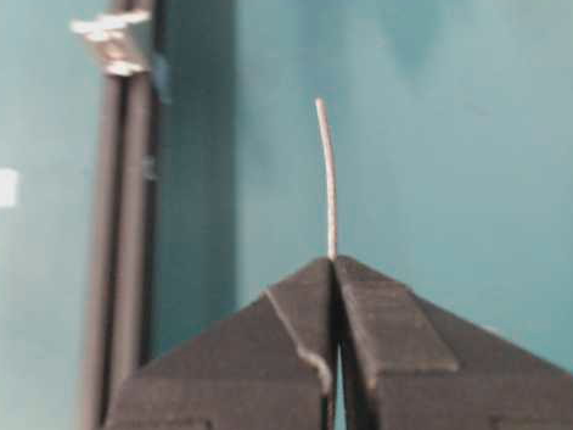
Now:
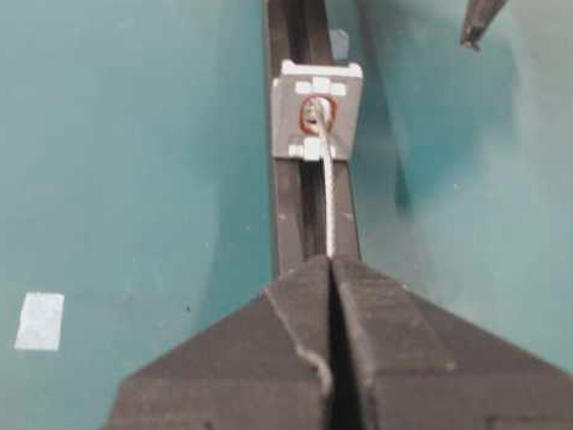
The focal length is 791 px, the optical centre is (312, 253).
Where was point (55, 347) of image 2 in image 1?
[10, 203]
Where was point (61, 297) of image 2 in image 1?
[14, 172]
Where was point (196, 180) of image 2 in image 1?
[98, 79]
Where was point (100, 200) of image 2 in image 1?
[37, 102]
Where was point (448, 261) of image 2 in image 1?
[259, 119]
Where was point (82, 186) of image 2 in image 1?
[27, 94]
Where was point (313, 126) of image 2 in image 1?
[118, 55]
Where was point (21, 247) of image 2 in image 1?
out of view
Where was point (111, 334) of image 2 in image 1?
[41, 192]
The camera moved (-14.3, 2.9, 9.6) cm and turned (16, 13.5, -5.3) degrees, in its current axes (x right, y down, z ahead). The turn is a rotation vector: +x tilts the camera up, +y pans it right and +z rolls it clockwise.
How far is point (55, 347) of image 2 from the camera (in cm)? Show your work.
Same point in image 1: (10, 203)
Lens distortion: small
Corrected for the turn = (10, 203) rotated by (-16, -13.5, 5.3) degrees = (-242, 394)
Shift in x = -242 - 55 = -297 px
Pixels from centre = -242 - 312 = -554 px
Depth = (focal length * move right - pixels from centre * move ahead) / shift = (791 * (-14.3) - (-554) * 9.6) / (-297) = (-11311.3 - (-5318.4)) / (-297) = -5992.9 / (-297) = 20.2 cm
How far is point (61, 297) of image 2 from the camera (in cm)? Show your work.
Same point in image 1: (14, 172)
Lens distortion: small
Corrected for the turn = (14, 172) rotated by (-16, -13.5, 5.3) degrees = (-228, 359)
Shift in x = -228 - 61 = -289 px
Pixels from centre = -228 - 312 = -540 px
Depth = (focal length * move right - pixels from centre * move ahead) / shift = (791 * (-14.3) - (-540) * 9.6) / (-289) = (-11311.3 - (-5184)) / (-289) = -6127.3 / (-289) = 21.2 cm
